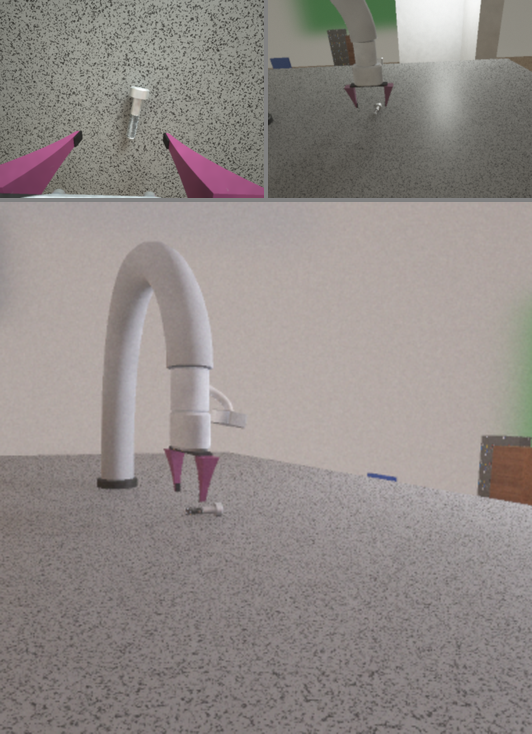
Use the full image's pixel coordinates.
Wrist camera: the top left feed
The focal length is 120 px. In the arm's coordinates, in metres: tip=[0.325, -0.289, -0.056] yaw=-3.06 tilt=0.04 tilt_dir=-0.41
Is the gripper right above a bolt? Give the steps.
Bolt: pixel (135, 108)
Going straight down, the gripper lands at: (125, 123)
Offset right in the image ≈ 0.013 m
Offset up in the image ≈ 0.025 m
Image right, in the arm's axes = (cos(yaw), sin(yaw)) = (cos(-3.06), sin(-3.06)) = (-0.997, -0.082)
Image up, in the arm's axes = (-sin(yaw), cos(yaw)) = (0.082, -0.997)
Move = offset right * image right + offset up * image up = 0.013 * (-0.997, -0.082) + 0.025 * (0.082, -0.997) = (-0.011, -0.026) m
Target = tip + move = (0.325, -0.289) + (-0.011, -0.026) = (0.314, -0.315) m
Distance to move = sqrt((-0.011)^2 + (-0.026)^2) = 0.028 m
Lined up (within 0.02 m)? 0.028 >= 0.02, so no
